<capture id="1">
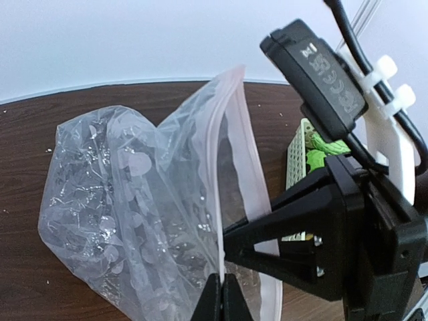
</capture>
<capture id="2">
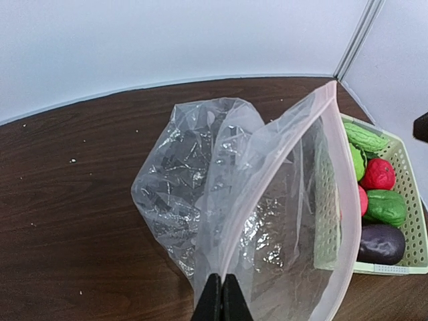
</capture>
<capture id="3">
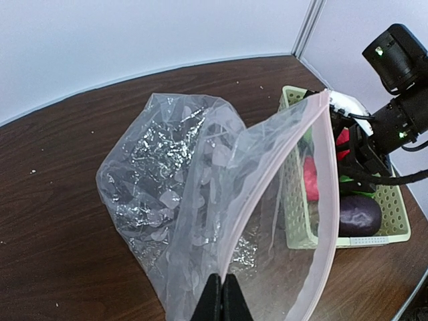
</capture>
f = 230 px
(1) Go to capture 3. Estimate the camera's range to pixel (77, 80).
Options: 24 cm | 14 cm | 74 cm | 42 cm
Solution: 42 cm
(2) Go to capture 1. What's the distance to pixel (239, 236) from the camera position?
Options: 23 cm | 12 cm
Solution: 12 cm
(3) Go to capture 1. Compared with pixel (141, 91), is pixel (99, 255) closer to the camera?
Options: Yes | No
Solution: Yes
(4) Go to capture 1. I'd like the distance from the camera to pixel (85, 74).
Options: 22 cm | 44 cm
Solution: 44 cm
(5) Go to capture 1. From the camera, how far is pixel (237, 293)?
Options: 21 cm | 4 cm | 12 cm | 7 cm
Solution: 7 cm
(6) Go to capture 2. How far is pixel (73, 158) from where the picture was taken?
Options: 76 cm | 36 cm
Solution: 36 cm
